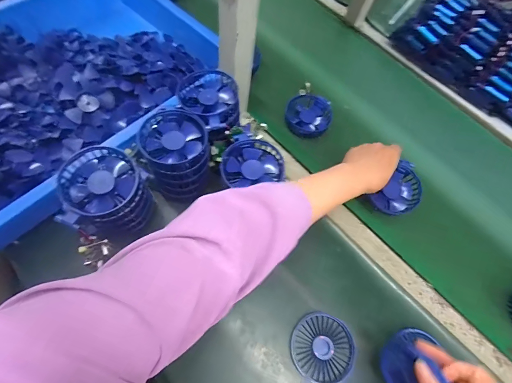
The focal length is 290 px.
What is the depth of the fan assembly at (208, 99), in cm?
45.4
